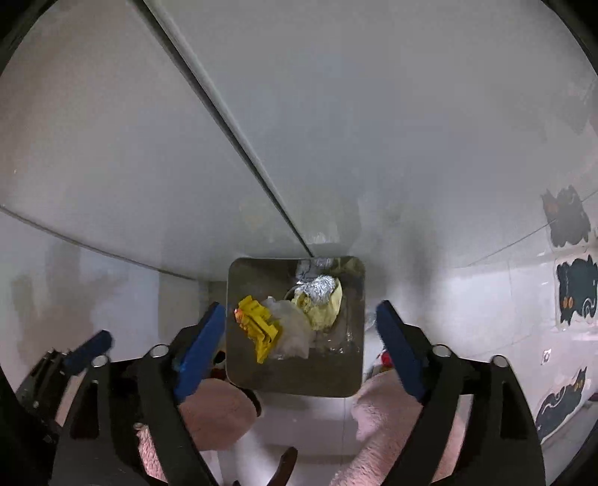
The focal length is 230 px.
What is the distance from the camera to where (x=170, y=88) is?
0.07m

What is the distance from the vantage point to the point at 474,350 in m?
0.49

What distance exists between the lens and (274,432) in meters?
0.56

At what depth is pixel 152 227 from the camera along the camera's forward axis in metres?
0.22

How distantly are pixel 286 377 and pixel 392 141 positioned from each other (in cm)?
31.6

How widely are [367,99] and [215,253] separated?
11.70 inches

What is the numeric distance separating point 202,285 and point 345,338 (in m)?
0.51

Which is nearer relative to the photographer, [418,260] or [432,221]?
[432,221]

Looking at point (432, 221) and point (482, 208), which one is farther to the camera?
point (432, 221)

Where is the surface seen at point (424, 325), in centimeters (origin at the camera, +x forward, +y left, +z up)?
(55.0, -35.4, -22.4)

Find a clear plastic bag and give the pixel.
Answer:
[293, 331]

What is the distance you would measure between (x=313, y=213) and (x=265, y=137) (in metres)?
0.10

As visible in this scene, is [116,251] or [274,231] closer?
[274,231]

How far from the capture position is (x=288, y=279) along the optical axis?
0.33 meters

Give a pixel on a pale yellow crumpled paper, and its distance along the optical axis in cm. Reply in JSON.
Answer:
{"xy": [323, 312], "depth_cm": 29.5}

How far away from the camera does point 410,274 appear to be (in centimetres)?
54.9

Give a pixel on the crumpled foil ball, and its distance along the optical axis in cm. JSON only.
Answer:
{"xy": [318, 290], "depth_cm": 30.2}

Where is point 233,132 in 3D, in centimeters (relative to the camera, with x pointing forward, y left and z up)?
(9.8, 3.1, 5.4)

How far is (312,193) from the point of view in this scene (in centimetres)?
15.5

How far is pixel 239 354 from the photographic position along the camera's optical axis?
12.11 inches
